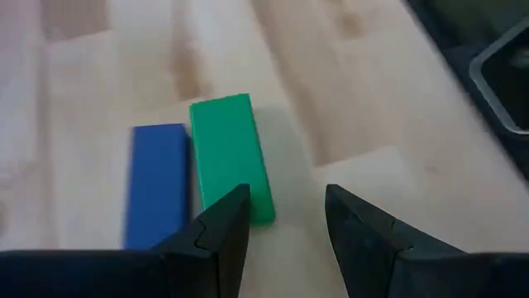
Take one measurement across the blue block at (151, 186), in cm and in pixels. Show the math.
Actual size: about 2.5 cm
Edges: (129, 186), (188, 186)
Apparent size = 188 - 129 = 59 px
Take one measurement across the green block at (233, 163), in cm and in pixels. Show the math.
Actual size: about 3.0 cm
Edges: (196, 170), (263, 158)
Apparent size = sqrt((263 - 196)^2 + (170 - 158)^2) = 68 px
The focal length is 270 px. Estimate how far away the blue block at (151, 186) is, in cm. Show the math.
Depth = focal length * actual size / apparent size = 270 * 2.5 / 59 = 11.4 cm
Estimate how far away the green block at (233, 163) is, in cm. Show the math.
Depth = focal length * actual size / apparent size = 270 * 3.0 / 68 = 11.9 cm
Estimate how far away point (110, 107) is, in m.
0.143
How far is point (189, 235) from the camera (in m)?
0.065
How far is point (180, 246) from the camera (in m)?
0.060
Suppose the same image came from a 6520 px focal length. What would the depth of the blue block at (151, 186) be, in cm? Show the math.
Depth = focal length * actual size / apparent size = 6520 * 2.5 / 59 = 276.3 cm
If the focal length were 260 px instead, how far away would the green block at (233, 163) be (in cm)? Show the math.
Depth = focal length * actual size / apparent size = 260 * 3.0 / 68 = 11.5 cm
